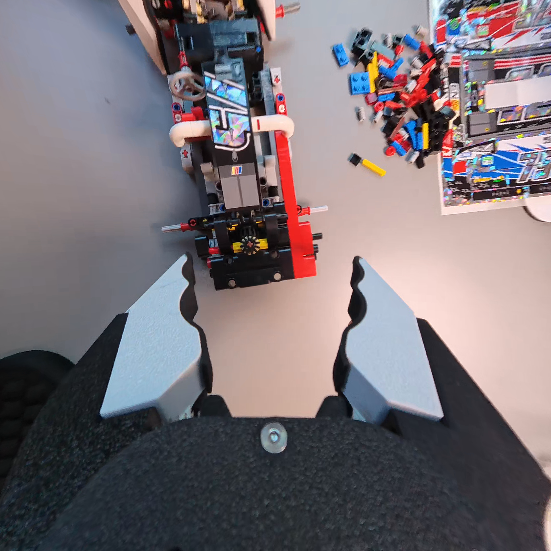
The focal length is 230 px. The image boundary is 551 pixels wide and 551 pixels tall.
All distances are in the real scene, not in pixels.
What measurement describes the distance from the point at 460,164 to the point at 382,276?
0.127 metres

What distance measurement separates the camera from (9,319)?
19.2 cm

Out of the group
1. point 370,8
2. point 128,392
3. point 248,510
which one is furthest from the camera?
point 370,8

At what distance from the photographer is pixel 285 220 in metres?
0.160

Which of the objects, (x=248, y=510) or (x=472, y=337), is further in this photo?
(x=472, y=337)

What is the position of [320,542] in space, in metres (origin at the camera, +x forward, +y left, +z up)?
(0.037, -0.007, -0.043)

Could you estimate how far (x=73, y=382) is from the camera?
64mm

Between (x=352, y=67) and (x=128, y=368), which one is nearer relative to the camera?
(x=128, y=368)

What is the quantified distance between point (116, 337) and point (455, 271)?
27.2 cm

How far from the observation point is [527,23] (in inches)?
8.19

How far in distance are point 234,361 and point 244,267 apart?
0.328 feet

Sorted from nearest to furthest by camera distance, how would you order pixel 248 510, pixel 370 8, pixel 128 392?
pixel 248 510, pixel 128 392, pixel 370 8

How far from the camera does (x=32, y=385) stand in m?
0.180

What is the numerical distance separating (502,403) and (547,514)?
8.2cm

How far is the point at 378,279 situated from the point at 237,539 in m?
0.098

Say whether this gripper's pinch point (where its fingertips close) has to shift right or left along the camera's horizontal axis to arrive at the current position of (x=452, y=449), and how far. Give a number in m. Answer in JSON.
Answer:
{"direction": "right", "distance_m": 0.039}

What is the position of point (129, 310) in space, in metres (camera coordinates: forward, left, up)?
(0.089, 0.056, -0.014)

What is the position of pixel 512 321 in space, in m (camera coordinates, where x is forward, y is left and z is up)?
(0.234, -0.240, -0.047)

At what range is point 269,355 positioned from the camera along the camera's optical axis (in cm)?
21.5

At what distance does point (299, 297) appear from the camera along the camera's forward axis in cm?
21.3

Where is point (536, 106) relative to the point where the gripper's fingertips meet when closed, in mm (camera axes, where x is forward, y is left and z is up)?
(61, -241, 141)

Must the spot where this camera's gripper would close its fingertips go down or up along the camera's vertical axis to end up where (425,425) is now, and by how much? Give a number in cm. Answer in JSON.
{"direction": "down", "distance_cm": 5.0}

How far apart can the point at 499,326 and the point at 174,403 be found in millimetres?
305

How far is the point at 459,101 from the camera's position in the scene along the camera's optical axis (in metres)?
0.213

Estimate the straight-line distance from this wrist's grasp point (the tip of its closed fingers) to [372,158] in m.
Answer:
0.140

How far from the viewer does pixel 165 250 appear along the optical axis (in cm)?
20.0

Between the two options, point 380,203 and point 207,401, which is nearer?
point 207,401
